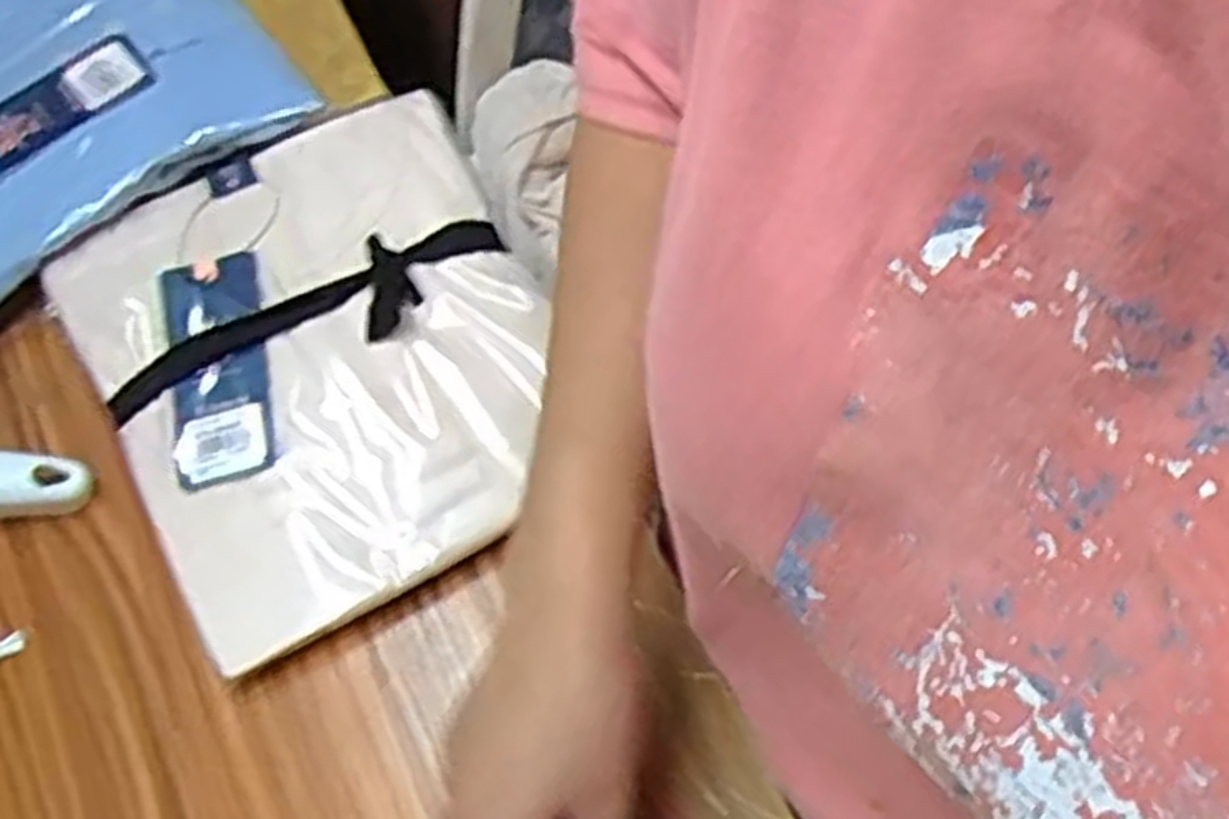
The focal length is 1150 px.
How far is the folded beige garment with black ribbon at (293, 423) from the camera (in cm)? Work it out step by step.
Edge pixels: (223, 166), (429, 581)
True span ≈ 22.0 cm
Span in pixels = √((429 − 223)² + (581 − 166)²) = 463 px
Distance = focal length × true span / span in pixels = 1150 × 22.0 / 463 = 54.6 cm
